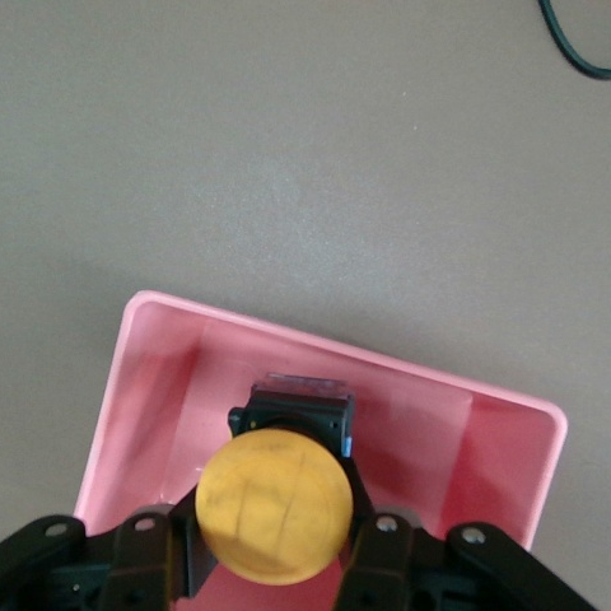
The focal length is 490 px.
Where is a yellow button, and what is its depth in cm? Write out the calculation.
Pixel: (274, 493)
Edges: (196, 507), (351, 507)
Span in the image = 351 − 196 = 155 px
Actual span ≈ 3.8 cm
Distance from the camera = focal length × actual span ÷ span in the image = 490 × 3.8 ÷ 155 = 12.0 cm
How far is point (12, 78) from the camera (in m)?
0.226
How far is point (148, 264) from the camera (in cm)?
22.6
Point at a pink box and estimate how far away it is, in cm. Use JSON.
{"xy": [452, 448], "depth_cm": 22.1}
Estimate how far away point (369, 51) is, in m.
0.221
